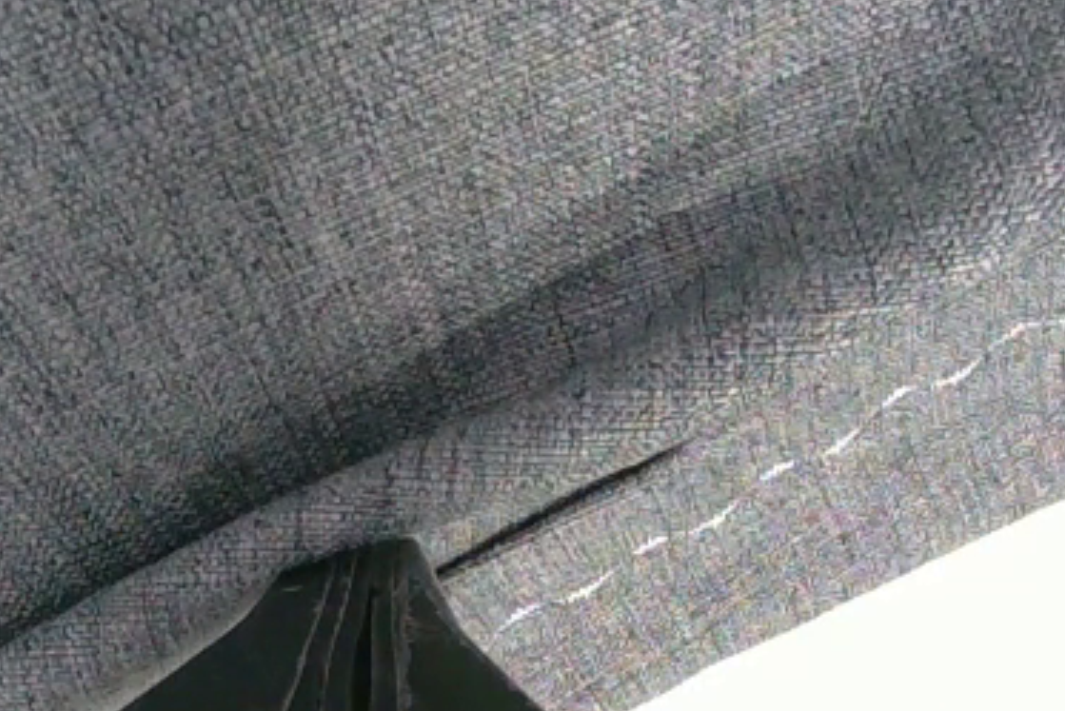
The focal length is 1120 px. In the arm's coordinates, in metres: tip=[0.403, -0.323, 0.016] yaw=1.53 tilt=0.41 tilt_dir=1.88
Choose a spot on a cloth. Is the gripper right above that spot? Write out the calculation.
Cloth: at (84, 181)
Spot straight below the gripper: (374, 547)
Offset right in the picture ≈ -0.027 m
Offset up in the picture ≈ 0.062 m
Picture right, in the arm's axes = (cos(yaw), sin(yaw)) = (cos(1.53), sin(1.53)) = (0.041, 0.999)
Picture up, in the arm's axes = (-sin(yaw), cos(yaw)) = (-0.999, 0.041)
Move = offset right × picture right + offset up × picture up = -0.027 × (0.041, 0.999) + 0.062 × (-0.999, 0.041) = (-0.063, -0.024) m
Target = tip + move = (0.403, -0.323) + (-0.063, -0.024) = (0.340, -0.347) m
Length of the move = √((-0.063)² + (-0.024)²) = 0.067 m
Lined up (within 0.02 m)? 0.067 ≥ 0.02, so no
